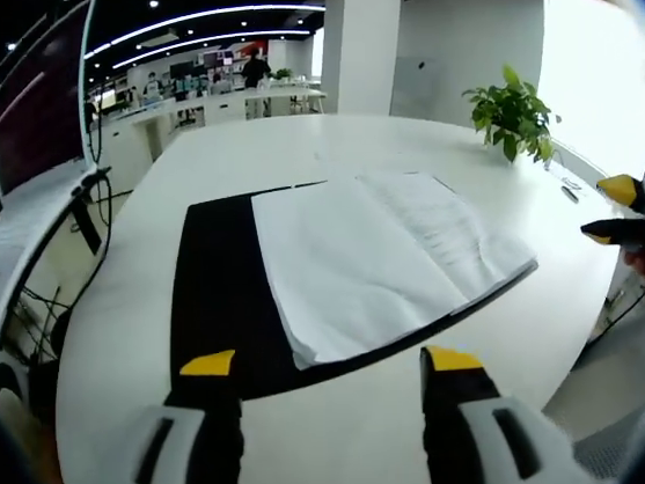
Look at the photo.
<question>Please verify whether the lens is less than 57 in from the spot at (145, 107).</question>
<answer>No</answer>
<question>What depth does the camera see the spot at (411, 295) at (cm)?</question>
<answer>23.1</answer>
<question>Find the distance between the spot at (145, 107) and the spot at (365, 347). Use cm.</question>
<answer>574.6</answer>
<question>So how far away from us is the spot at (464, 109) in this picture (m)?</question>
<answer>2.210</answer>
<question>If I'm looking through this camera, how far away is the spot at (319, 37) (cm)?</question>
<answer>482.5</answer>
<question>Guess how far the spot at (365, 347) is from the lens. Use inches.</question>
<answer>7.6</answer>
